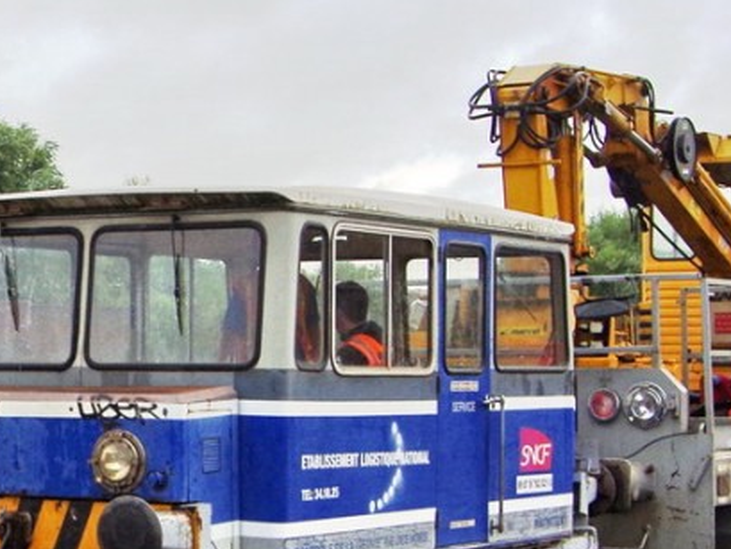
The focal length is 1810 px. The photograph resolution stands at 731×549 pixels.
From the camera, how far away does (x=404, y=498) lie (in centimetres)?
923

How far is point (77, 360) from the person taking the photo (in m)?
8.95

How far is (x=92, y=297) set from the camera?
29.4 ft

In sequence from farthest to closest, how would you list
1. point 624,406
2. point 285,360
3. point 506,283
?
1. point 624,406
2. point 506,283
3. point 285,360

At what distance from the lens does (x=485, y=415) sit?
389 inches

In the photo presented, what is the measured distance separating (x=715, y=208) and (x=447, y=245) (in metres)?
5.15

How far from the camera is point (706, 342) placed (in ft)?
38.9

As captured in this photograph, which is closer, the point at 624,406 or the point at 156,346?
the point at 156,346

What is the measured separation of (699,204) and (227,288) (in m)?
6.47

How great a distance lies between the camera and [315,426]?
859cm

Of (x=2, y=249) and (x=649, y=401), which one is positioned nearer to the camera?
(x=2, y=249)

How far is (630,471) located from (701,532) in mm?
612

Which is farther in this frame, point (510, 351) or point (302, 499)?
point (510, 351)

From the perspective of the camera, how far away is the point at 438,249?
31.4 feet

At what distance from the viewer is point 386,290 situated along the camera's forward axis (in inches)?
363

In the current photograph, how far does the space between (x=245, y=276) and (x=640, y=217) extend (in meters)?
6.37

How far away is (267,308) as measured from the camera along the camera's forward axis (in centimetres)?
849

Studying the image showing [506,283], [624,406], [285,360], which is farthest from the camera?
[624,406]

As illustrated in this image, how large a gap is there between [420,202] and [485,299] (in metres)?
0.81

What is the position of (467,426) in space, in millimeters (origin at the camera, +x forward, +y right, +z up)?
(9719, 547, -817)

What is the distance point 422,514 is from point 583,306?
3.23 m

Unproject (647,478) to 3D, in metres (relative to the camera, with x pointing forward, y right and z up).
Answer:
(11.95, 1.87, -1.35)

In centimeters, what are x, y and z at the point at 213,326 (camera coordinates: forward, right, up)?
(866, -72, -25)
